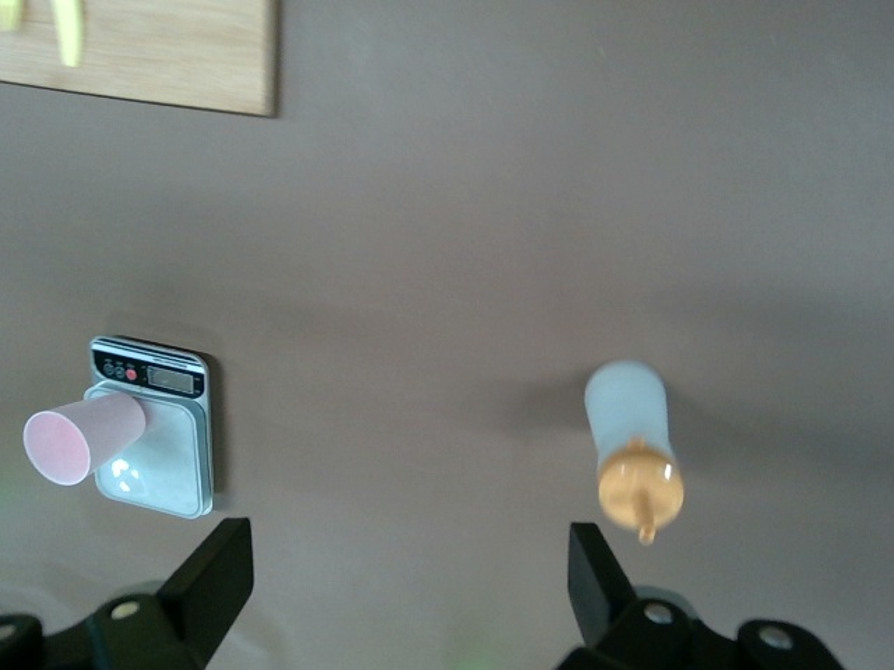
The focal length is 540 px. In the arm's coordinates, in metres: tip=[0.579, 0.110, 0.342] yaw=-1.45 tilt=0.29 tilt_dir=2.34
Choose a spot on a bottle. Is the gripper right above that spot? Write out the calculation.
Bottle: pixel (632, 426)
Where the gripper would land: (524, 295)
Gap right in the picture ≈ 0.089 m
Gap up in the picture ≈ -0.069 m
Picture right, in the arm's axes = (cos(yaw), sin(yaw)) = (cos(-1.45), sin(-1.45)) = (0.121, -0.993)
Picture up, in the arm's axes = (-sin(yaw), cos(yaw)) = (0.993, 0.121)
Move = gap right * picture right + gap up * picture up = 0.089 * (0.121, -0.993) + (-0.069) * (0.993, 0.121) = (-0.058, -0.097) m
Goal = tip + move = (0.579, 0.110) + (-0.058, -0.097) = (0.521, 0.013) m
Distance to move = sqrt((-0.058)^2 + (-0.097)^2) = 0.113 m
Lined up (within 0.02 m)? 0.113 >= 0.02, so no
